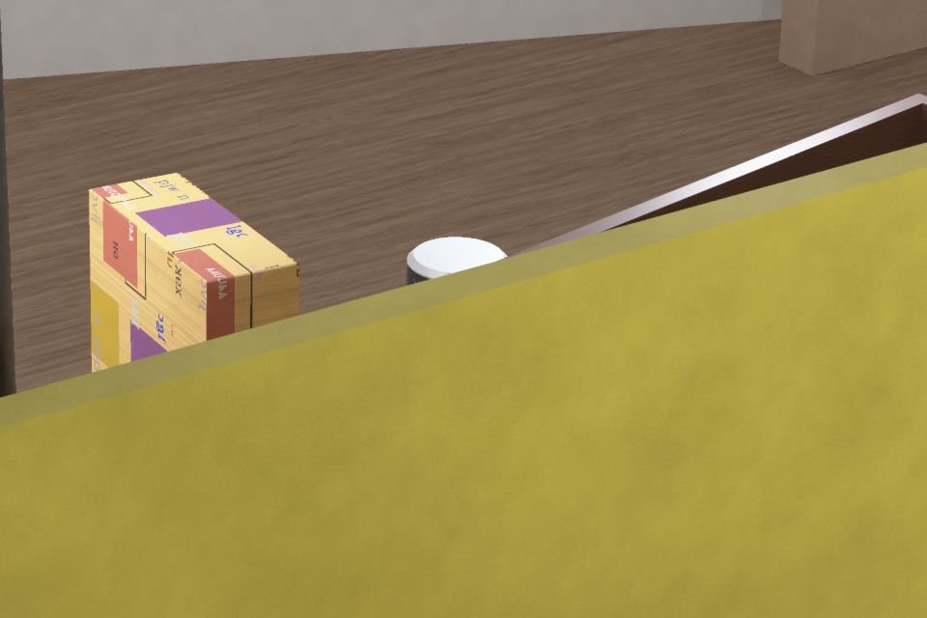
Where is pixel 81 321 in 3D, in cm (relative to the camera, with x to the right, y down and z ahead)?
(-52.2, 1.7, 458.1)

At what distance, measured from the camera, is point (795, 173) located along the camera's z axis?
7.222 feet

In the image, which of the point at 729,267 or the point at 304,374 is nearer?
the point at 304,374

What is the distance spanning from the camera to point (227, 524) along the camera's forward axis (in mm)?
1209

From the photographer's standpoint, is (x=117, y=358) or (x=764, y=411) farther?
(x=117, y=358)

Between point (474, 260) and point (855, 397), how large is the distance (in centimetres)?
76.0

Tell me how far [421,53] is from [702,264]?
169.40 inches

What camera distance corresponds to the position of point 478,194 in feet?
16.53

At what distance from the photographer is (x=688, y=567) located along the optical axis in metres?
1.37

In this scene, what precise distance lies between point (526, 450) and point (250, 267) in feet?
2.04

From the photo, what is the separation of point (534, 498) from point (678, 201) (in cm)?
83.3

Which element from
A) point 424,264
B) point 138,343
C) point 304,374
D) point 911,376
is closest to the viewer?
point 304,374

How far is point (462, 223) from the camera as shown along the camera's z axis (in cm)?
493.6

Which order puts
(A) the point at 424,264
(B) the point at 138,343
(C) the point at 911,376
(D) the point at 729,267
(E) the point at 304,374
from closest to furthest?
(E) the point at 304,374 → (D) the point at 729,267 → (C) the point at 911,376 → (B) the point at 138,343 → (A) the point at 424,264

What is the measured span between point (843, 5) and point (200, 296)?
3764mm

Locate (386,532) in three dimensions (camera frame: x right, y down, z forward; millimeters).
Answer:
(-29, 84, 1259)

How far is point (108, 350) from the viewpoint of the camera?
2.01 meters

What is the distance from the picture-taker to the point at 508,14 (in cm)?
564.7

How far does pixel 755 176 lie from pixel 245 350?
3.336ft

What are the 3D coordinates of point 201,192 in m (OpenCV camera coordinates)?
(-0.156, -0.069, 1.988)

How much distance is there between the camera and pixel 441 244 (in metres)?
2.16

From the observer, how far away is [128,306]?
197.0cm

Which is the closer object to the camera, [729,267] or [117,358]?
[729,267]
